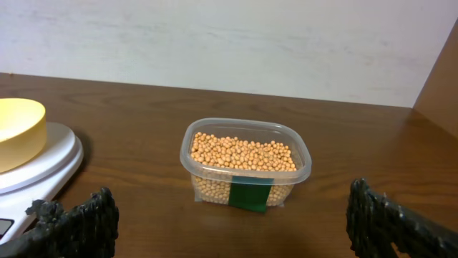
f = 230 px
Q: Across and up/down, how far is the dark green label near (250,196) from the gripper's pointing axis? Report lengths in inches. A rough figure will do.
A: Move the gripper 1in to the right and 5in down.
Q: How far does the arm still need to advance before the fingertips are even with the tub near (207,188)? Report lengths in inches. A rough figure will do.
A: The tub near (207,188) is 6in ahead.
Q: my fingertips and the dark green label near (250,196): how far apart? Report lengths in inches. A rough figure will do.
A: 8in away.
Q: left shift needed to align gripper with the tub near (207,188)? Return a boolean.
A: true
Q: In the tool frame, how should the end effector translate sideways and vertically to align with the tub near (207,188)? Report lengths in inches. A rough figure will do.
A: To line the gripper up with the tub near (207,188) in its own frame, it should move 1in to the left and 4in down.
